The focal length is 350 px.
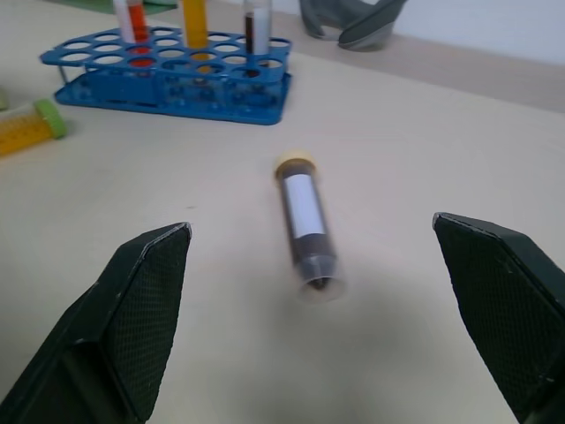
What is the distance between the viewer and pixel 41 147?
29.3cm

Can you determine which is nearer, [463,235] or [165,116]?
[463,235]

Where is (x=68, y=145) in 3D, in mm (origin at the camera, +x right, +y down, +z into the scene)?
(-181, -59, 300)

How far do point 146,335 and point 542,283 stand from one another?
0.075 m

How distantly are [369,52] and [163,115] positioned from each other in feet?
1.145

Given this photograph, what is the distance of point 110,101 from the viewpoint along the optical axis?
34.9 cm

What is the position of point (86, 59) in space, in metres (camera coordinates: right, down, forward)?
(-0.181, -0.146, 0.329)

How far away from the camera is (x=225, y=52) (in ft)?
1.190

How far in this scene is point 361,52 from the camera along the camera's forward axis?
0.532 meters

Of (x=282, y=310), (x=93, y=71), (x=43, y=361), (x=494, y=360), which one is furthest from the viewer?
(x=93, y=71)

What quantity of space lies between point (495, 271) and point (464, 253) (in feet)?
0.040

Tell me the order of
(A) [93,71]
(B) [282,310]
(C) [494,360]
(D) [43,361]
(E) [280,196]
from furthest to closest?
(A) [93,71] > (E) [280,196] > (B) [282,310] > (C) [494,360] > (D) [43,361]

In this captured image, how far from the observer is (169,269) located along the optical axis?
0.280 ft

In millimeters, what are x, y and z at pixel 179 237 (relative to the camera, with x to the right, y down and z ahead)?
(-26, 6, 94)

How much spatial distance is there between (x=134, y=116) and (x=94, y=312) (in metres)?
0.329

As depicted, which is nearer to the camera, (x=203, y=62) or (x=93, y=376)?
(x=93, y=376)

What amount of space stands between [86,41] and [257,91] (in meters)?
0.200

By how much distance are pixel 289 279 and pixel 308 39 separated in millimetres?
485

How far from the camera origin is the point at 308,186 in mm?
232

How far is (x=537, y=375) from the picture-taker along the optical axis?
63 millimetres

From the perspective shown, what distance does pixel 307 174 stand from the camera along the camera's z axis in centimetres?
24.3

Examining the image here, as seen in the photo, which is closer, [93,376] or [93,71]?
[93,376]

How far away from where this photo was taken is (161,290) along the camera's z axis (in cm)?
7.8
